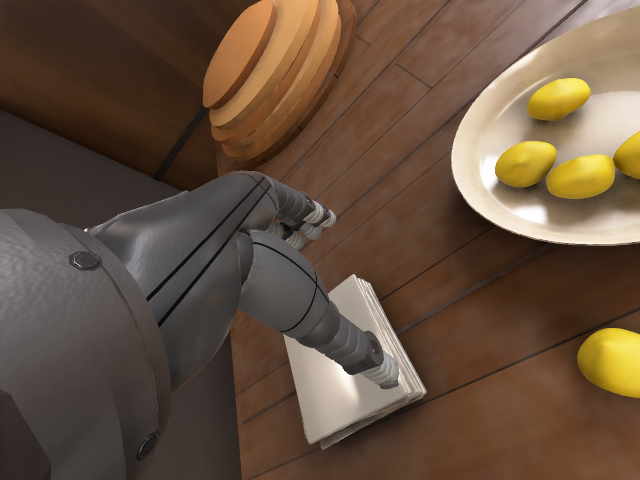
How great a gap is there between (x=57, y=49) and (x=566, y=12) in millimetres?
1705

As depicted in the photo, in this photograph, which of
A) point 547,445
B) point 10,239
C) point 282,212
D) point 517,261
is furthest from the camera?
point 517,261

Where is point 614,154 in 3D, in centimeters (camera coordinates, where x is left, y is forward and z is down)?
(-28.6, 26.2, -8.3)

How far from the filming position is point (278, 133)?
75.7 cm

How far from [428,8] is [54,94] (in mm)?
1606

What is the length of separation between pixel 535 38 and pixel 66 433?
0.584 metres

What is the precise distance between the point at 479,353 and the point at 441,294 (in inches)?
3.10

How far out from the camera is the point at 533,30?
395mm

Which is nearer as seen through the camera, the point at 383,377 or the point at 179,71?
the point at 383,377

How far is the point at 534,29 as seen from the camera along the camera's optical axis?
0.394 meters

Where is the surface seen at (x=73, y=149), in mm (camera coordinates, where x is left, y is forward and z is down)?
(1255, 1371, -461)

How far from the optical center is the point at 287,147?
76.5cm

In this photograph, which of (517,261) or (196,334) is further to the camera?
(517,261)

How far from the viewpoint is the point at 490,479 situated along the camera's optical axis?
0.268 metres

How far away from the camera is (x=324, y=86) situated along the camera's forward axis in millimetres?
705

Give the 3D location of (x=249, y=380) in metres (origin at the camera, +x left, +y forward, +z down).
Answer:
(0.144, 0.549, 0.286)

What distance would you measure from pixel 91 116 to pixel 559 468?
192.3 centimetres

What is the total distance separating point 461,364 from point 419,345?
0.172ft

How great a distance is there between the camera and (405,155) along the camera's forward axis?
1.558ft

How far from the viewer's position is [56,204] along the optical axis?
3.736ft

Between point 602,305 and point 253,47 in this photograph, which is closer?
point 602,305

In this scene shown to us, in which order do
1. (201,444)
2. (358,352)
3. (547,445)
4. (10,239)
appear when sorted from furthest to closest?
(201,444) > (547,445) > (358,352) > (10,239)

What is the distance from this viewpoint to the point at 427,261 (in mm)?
385
